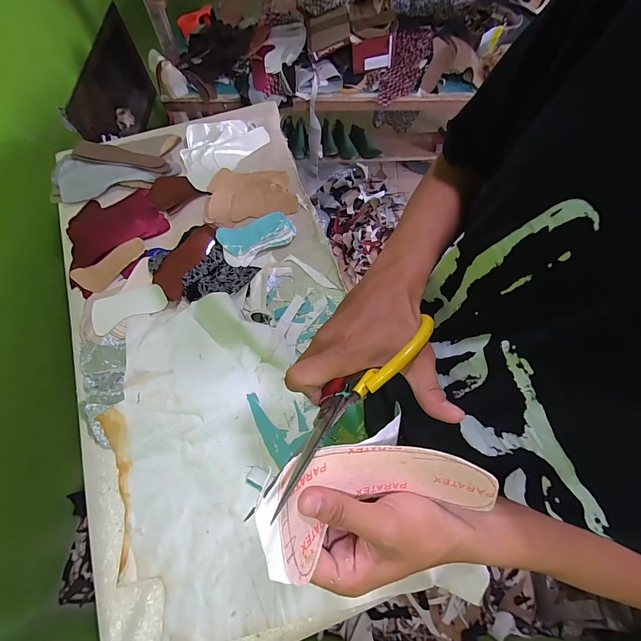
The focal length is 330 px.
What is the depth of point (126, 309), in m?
0.720
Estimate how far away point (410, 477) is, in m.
0.203
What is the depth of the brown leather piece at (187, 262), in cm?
77.8
